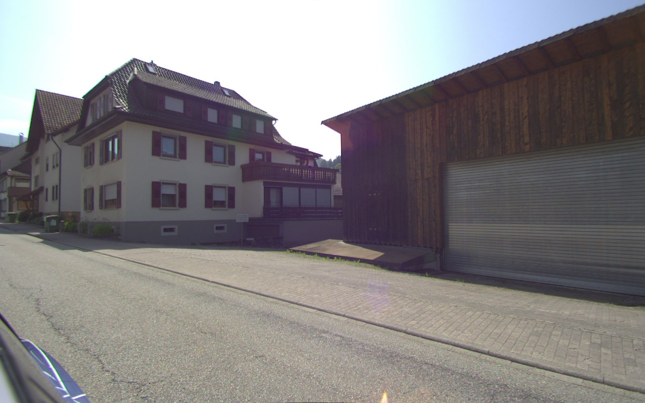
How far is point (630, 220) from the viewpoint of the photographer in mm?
9292

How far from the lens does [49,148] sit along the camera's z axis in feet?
105

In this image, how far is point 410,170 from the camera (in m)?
14.7

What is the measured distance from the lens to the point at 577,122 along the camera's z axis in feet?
32.6

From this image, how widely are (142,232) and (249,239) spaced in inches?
239

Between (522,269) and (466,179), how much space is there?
3.65 meters

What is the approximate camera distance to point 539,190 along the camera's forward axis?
11027 mm

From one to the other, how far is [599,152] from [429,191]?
18.3 feet

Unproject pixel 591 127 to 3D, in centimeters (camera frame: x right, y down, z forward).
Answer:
(792, -205, 969)

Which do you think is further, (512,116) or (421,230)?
(421,230)

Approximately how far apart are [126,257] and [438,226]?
37.9 ft

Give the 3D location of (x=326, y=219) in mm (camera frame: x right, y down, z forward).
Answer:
(648, 1321, 23772)

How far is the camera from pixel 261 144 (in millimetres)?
25982

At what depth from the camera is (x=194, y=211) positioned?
71.5 feet

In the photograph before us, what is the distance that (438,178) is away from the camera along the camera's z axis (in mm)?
13664

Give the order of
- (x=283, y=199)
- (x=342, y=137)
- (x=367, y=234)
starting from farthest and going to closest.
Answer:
1. (x=283, y=199)
2. (x=342, y=137)
3. (x=367, y=234)

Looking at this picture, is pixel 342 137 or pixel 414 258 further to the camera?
pixel 342 137

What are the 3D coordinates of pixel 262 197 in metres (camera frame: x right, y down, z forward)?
(-3.85, -0.21, 23.52)

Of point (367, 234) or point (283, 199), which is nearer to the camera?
point (367, 234)

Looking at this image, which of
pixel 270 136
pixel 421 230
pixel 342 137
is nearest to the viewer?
pixel 421 230

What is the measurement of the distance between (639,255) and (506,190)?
3.89 meters

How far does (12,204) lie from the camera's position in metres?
41.5

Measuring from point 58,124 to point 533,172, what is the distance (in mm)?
34768
